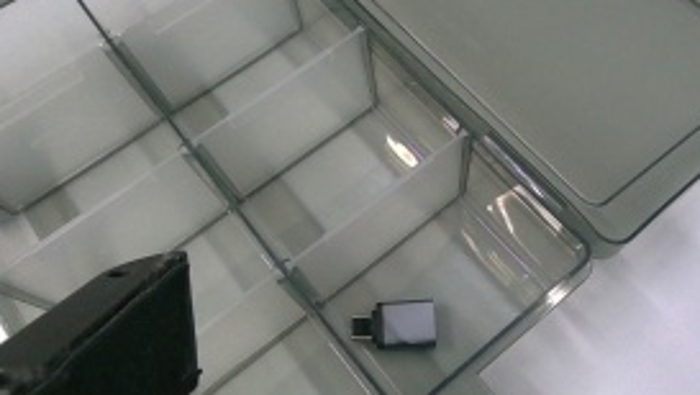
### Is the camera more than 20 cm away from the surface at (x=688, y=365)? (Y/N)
N

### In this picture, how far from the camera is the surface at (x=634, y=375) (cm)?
Around 16.1 cm.

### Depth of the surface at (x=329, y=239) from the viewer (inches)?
Roughly 5.9 in from the viewpoint.

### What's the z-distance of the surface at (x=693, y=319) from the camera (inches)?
Roughly 6.5 in.

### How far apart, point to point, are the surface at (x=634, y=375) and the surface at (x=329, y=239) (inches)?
4.1 in

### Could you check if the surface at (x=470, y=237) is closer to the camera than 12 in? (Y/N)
Y

